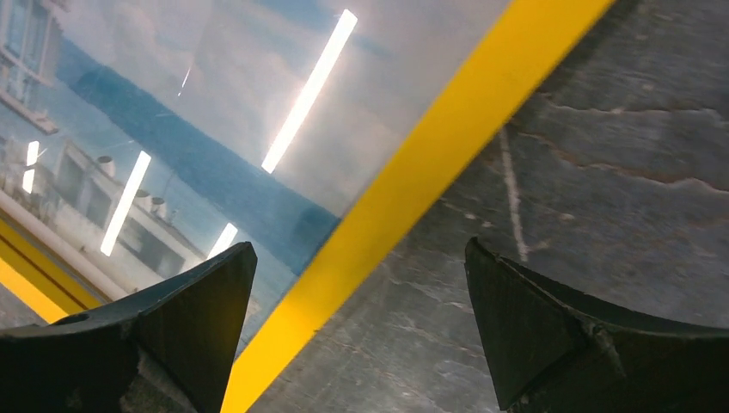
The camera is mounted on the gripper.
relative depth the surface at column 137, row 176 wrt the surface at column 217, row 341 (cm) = 7.8
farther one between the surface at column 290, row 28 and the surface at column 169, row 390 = surface at column 290, row 28
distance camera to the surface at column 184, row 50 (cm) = 15.8
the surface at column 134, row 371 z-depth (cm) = 7.1
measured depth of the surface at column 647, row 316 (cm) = 7.6
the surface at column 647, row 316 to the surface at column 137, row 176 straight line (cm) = 21.0
